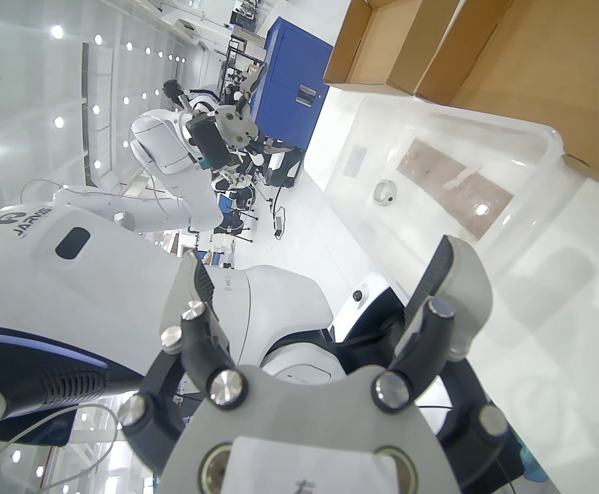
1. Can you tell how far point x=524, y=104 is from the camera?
Approximately 0.244 meters.
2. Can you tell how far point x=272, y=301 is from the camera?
Approximately 0.427 meters.
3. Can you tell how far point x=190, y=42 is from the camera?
Approximately 5.432 meters.
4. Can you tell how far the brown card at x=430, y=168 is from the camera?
Approximately 0.347 meters.
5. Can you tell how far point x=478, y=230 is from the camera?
Approximately 0.276 meters.
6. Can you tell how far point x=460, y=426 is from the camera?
Approximately 0.062 meters.
